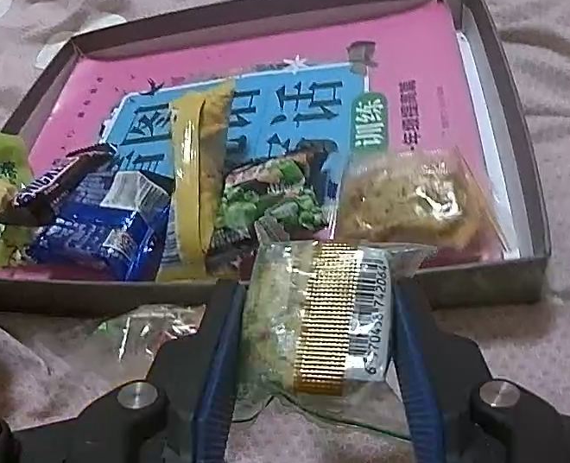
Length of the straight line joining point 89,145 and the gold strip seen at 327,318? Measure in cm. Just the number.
26.6
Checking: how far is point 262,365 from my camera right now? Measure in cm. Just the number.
11.0
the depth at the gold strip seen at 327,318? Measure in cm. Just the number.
11.1
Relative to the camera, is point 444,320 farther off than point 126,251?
No.
